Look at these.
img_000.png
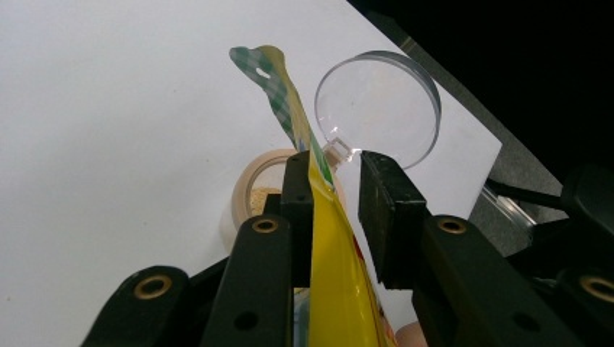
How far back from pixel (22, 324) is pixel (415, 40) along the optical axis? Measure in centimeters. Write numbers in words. ninety-four centimetres
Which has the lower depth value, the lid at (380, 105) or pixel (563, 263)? the lid at (380, 105)
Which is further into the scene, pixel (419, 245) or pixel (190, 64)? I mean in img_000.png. pixel (190, 64)
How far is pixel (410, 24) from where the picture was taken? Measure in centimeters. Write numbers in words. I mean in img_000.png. one hundred ten centimetres
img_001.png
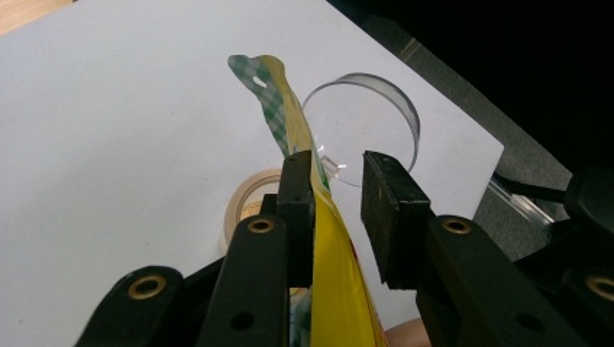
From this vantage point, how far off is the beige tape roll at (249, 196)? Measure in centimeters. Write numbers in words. twenty-three centimetres
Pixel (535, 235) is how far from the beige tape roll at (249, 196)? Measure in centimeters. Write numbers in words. one hundred forty-seven centimetres
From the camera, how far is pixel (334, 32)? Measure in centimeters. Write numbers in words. forty-three centimetres
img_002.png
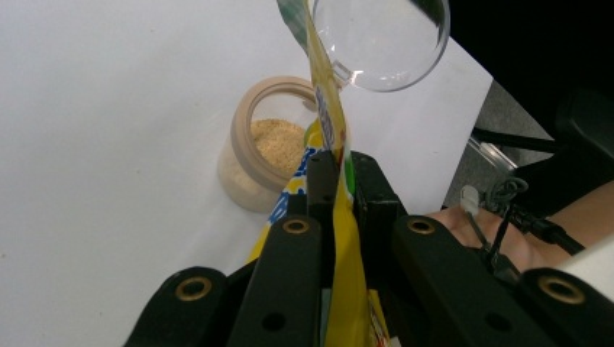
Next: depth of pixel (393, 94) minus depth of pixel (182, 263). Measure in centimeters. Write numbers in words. thirteen centimetres
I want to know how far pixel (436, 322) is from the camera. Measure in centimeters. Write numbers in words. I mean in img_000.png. seven centimetres
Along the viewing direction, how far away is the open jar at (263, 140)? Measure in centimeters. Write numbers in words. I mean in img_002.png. twenty-five centimetres
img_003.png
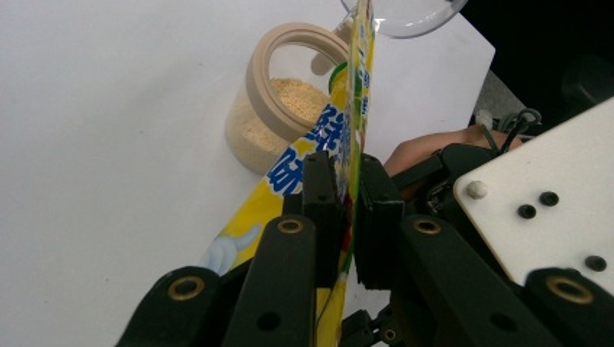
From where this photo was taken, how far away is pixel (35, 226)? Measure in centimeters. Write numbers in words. nineteen centimetres
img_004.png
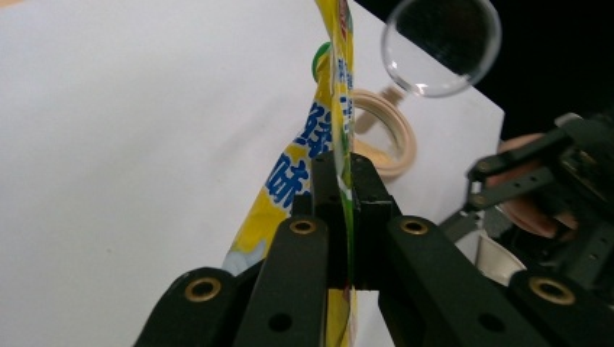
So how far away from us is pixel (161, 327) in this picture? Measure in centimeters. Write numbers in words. five centimetres
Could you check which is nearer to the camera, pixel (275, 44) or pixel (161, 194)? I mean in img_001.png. pixel (161, 194)
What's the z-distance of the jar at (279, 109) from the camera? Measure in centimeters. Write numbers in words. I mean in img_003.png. eighteen centimetres
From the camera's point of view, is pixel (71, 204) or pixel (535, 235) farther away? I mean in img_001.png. pixel (535, 235)
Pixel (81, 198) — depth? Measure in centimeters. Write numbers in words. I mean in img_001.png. twenty-seven centimetres
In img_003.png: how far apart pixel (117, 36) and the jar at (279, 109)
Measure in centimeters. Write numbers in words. sixteen centimetres
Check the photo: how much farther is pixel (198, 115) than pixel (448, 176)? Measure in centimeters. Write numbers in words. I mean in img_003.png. eleven centimetres
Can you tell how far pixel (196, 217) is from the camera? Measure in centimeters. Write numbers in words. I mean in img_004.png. twenty-five centimetres
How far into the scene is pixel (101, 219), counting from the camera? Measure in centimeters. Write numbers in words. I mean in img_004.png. twenty-three centimetres
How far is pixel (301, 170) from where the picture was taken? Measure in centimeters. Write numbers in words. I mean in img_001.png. ten centimetres
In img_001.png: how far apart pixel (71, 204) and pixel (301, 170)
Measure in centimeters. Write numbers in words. twenty-six centimetres
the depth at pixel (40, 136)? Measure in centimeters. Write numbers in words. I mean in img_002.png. twenty-three centimetres
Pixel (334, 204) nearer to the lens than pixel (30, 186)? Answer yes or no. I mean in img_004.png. yes
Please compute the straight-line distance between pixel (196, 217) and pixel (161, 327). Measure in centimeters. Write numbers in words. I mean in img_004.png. twenty-one centimetres
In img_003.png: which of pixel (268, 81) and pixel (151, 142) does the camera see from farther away pixel (151, 142)
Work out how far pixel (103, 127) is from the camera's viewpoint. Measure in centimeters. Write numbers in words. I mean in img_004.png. twenty-six centimetres
